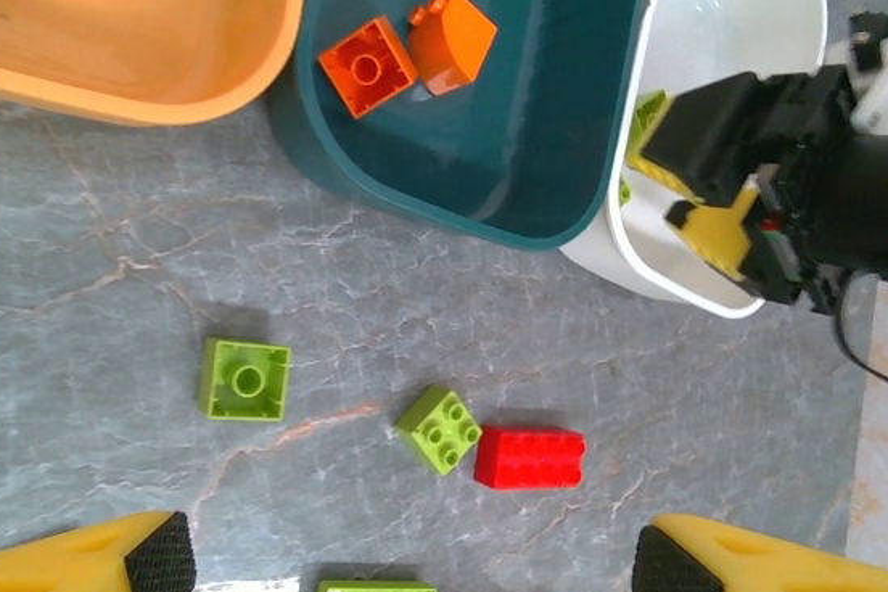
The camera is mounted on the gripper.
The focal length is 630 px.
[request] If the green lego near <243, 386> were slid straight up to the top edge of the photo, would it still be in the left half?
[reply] Yes
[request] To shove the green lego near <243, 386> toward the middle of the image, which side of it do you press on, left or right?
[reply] Left
